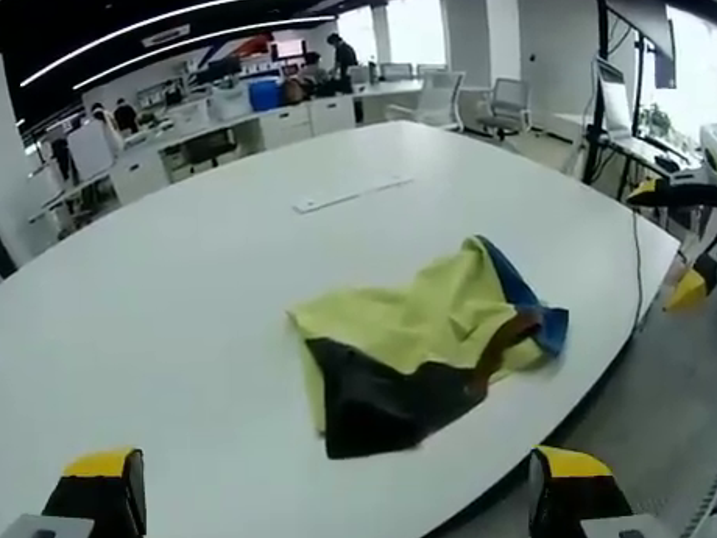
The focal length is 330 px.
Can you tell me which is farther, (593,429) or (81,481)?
(593,429)

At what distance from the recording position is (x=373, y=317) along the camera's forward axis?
380 mm

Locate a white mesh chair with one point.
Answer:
[647, 435]

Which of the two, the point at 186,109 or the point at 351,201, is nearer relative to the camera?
the point at 351,201

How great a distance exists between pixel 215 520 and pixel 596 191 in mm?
1039

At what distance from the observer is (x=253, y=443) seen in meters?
0.274

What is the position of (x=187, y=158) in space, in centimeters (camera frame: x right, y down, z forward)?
(-167.3, -116.1, 286.8)

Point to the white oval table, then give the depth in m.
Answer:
(164, 311), 0.449 m

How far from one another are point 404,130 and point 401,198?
66.1cm

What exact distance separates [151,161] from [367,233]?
6.978 ft

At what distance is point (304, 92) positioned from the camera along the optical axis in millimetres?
2380

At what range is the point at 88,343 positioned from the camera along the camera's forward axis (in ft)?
1.319

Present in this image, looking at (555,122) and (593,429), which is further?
(555,122)

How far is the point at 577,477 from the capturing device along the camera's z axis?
0.069m

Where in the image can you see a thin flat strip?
(351, 194)

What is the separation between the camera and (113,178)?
5.859 feet

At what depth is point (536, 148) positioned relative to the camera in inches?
143.99

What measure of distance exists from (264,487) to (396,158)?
2.832ft

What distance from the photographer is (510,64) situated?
3.515 meters

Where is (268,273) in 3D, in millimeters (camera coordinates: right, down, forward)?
(-139, 6, 501)

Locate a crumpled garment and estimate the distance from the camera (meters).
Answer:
(421, 345), 0.334 meters
